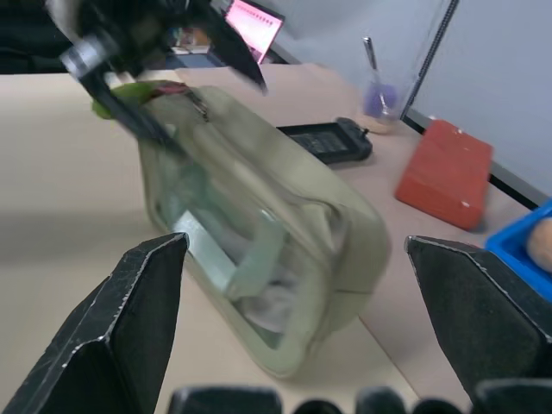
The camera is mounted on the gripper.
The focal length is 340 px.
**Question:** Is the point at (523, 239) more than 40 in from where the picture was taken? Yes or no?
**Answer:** no

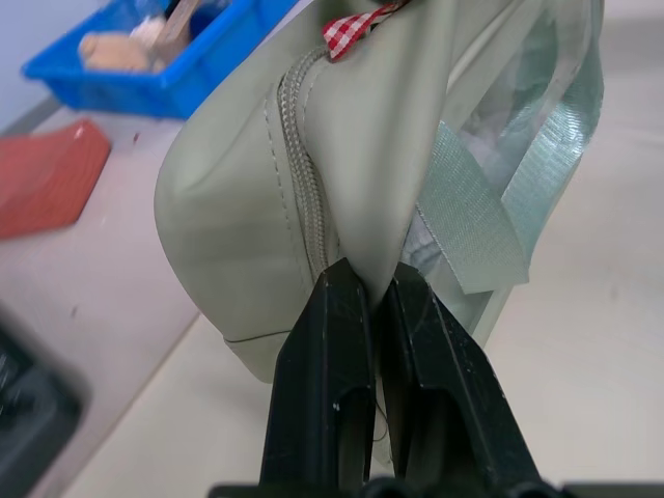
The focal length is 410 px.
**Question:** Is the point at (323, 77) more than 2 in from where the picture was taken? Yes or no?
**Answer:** yes

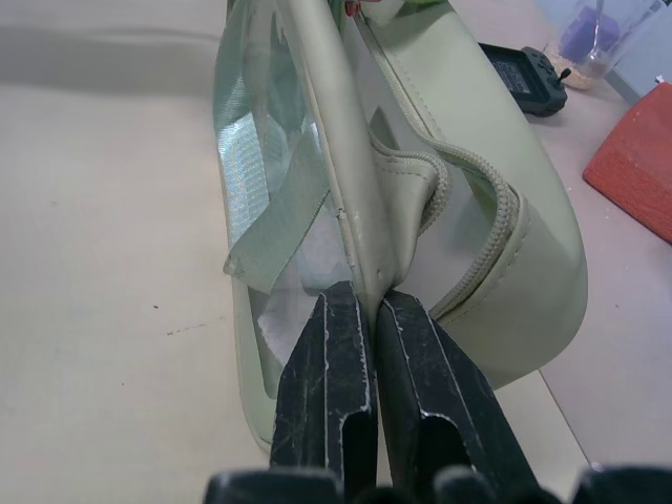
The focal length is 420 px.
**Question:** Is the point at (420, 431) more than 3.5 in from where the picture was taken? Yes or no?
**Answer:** no

